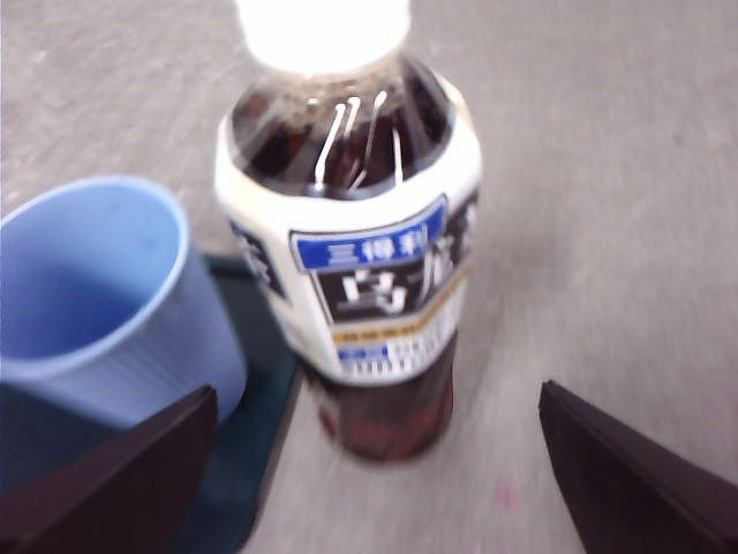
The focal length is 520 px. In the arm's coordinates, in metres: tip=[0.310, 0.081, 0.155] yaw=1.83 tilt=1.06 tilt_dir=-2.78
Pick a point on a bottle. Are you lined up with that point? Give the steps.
Bottle: at (349, 161)
Going straight down, the gripper lands at: (425, 534)
Gap right in the image ≈ 0.000 m
Gap up in the image ≈ 0.025 m
Image right, in the arm's axes = (cos(yaw), sin(yaw)) = (cos(1.83), sin(1.83)) = (-0.256, 0.967)
Image up, in the arm's axes = (-sin(yaw), cos(yaw)) = (-0.967, -0.256)
Move = gap right * image right + gap up * image up = 0.000 * (-0.256, 0.967) + 0.025 * (-0.967, -0.256) = (-0.024, -0.006) m
Target = tip + move = (0.310, 0.081) + (-0.024, -0.006) = (0.286, 0.075) m
Distance to move = sqrt((-0.024)^2 + (-0.006)^2) = 0.025 m
Lined up (within 0.02 m)? 0.025 >= 0.02, so no
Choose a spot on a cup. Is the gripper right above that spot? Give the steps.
Cup: at (100, 271)
Going straight down, the gripper lands at: (425, 534)
Gap right in the image ≈ -0.131 m
Gap up in the image ≈ 0.088 m
Image right, in the arm's axes = (cos(yaw), sin(yaw)) = (cos(1.83), sin(1.83)) = (-0.256, 0.967)
Image up, in the arm's axes = (-sin(yaw), cos(yaw)) = (-0.967, -0.256)
Move = gap right * image right + gap up * image up = -0.131 * (-0.256, 0.967) + 0.088 * (-0.967, -0.256) = (-0.052, -0.149) m
Target = tip + move = (0.310, 0.081) + (-0.052, -0.149) = (0.258, -0.068) m
Distance to move = sqrt((-0.052)^2 + (-0.149)^2) = 0.158 m
Lined up (within 0.02 m)? 0.158 >= 0.02, so no
